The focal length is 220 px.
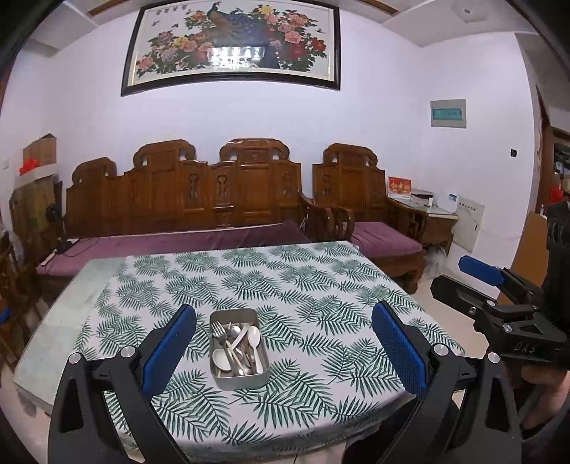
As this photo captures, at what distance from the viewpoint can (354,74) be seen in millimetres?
1439

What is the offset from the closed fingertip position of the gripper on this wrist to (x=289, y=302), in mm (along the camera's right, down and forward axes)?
(14, 151, 534)

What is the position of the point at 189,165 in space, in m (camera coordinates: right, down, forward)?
(-0.708, -0.574, 1.447)

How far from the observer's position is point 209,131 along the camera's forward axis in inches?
56.06

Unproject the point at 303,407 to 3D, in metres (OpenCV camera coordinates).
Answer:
(0.038, 0.326, 0.346)

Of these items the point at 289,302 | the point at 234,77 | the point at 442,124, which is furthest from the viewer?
the point at 442,124

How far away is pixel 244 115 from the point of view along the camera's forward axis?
1.437 m

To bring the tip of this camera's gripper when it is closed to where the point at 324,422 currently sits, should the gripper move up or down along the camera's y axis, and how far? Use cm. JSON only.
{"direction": "down", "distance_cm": 31.0}

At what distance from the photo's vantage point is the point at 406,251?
1.304m

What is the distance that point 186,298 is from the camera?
0.647 meters

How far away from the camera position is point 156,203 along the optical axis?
1.428 m

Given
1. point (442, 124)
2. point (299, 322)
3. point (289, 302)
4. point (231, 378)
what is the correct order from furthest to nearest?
point (442, 124), point (289, 302), point (299, 322), point (231, 378)

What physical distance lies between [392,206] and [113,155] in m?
2.412

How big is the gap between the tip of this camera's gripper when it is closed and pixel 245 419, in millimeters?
362

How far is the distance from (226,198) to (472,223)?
6.853 feet

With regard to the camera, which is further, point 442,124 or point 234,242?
point 442,124

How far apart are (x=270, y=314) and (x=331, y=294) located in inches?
8.74

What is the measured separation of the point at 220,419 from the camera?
0.306 m

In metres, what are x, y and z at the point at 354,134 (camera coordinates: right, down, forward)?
(0.600, -0.938, 1.660)

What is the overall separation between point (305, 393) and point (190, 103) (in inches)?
71.21

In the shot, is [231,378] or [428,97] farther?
[428,97]

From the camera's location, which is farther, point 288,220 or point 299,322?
point 288,220

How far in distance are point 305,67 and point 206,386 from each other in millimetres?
2010

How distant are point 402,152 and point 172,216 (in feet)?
7.009

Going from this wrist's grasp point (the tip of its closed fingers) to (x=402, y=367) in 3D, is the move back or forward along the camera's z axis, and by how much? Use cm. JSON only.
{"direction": "back", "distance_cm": 5.6}

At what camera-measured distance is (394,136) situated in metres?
1.729

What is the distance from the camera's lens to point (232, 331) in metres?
0.519
